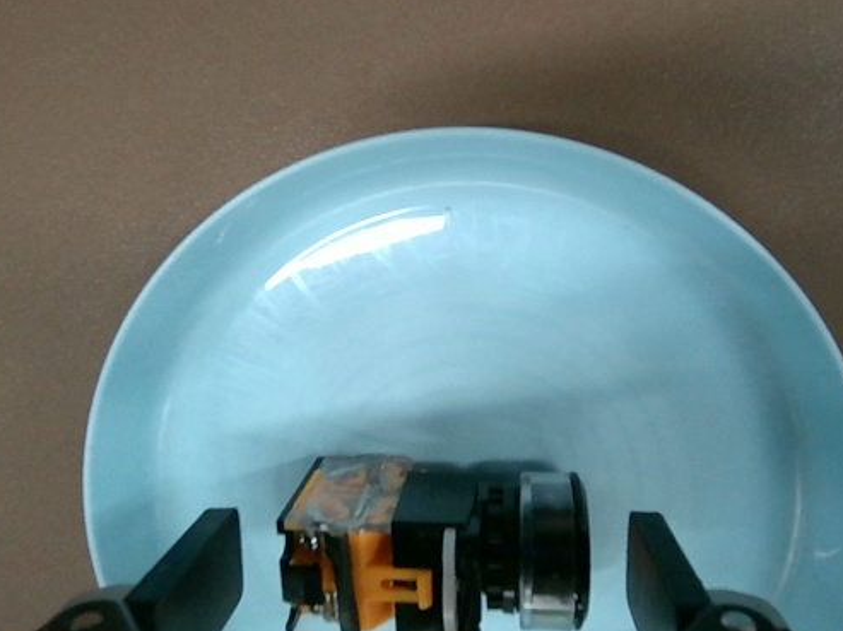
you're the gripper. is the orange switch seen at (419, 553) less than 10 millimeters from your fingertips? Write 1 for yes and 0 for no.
0
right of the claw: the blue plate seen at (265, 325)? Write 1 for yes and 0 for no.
0
